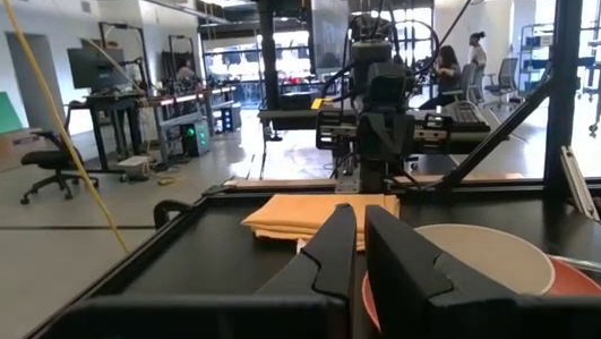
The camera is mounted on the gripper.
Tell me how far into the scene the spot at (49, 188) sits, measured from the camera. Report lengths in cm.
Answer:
Maybe 410.4 cm.
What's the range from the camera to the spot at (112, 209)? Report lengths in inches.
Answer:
It's about 129.9 in away.
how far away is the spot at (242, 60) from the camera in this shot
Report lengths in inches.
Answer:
The spot at (242, 60) sits about 205.9 in away.
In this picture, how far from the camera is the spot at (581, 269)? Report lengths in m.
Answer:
Roughly 0.444 m.
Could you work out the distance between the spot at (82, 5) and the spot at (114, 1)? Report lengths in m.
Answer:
Roughly 0.379 m in a straight line.
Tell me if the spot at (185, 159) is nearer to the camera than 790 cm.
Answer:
Yes
